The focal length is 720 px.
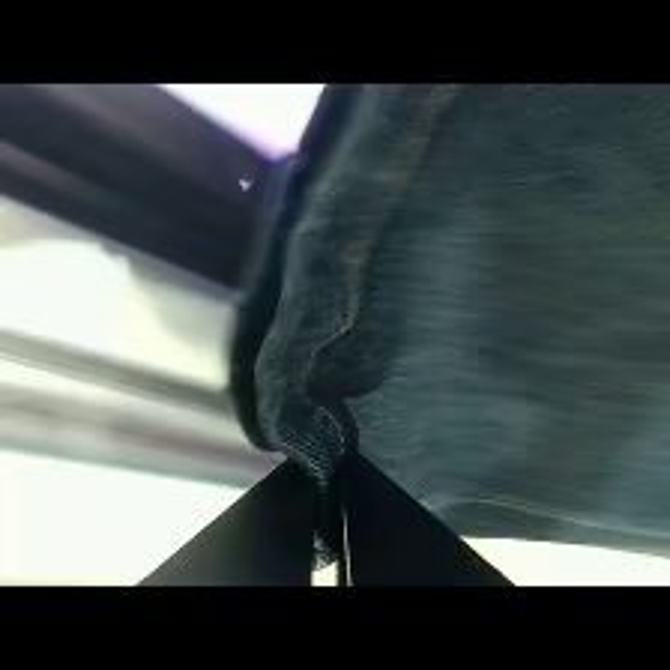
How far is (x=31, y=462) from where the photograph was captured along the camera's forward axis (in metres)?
0.17
